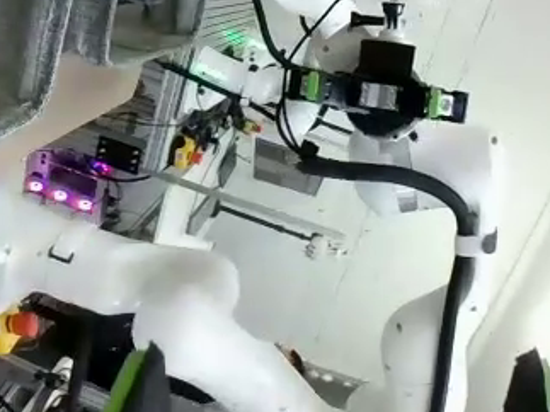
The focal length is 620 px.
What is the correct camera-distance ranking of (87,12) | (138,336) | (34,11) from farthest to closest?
(138,336) → (87,12) → (34,11)

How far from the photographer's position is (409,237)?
3867mm

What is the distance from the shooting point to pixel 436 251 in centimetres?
386.8

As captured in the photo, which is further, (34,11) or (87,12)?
(87,12)

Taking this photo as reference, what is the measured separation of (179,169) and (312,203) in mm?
1962

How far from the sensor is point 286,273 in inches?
162.62

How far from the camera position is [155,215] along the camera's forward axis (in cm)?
214.3

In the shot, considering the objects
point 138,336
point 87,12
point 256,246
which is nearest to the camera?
point 87,12

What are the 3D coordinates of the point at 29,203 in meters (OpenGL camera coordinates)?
(-0.340, 0.004, -0.812)

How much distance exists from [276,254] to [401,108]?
11.695ft

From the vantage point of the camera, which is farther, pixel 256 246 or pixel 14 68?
pixel 256 246

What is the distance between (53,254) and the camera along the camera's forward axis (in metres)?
0.774

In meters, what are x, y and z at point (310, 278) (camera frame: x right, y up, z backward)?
(0.237, -0.483, -4.113)

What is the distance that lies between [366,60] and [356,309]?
3.716 meters

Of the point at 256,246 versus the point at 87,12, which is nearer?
the point at 87,12

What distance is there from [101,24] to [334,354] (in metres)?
4.043

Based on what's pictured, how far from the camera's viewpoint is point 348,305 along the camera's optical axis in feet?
13.620

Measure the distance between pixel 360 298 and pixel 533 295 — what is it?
116.4 centimetres

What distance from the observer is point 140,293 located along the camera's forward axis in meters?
0.769

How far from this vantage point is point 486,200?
0.655 m

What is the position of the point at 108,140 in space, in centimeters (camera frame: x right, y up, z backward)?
(-53.3, 20.9, -192.2)

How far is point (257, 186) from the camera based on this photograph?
3645 mm

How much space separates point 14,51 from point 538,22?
11.128 feet
